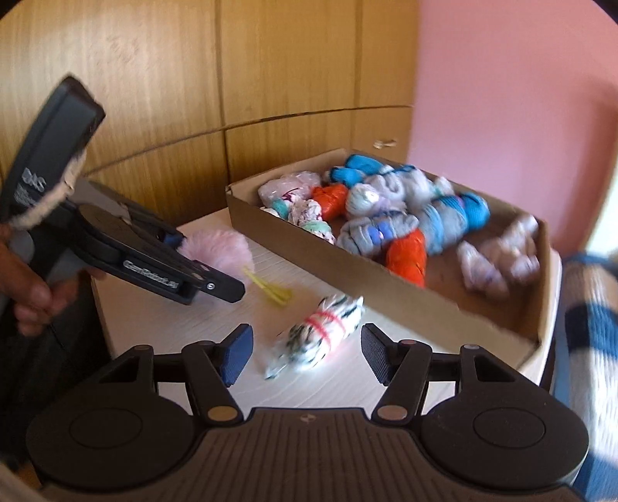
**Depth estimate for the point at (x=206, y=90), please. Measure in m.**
0.344

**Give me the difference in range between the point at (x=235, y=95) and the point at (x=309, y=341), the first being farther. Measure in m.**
0.210

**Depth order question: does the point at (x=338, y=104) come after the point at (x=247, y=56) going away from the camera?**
Yep.

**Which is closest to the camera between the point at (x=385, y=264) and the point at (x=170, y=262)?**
point at (x=170, y=262)

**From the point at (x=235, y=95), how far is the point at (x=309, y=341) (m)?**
0.386

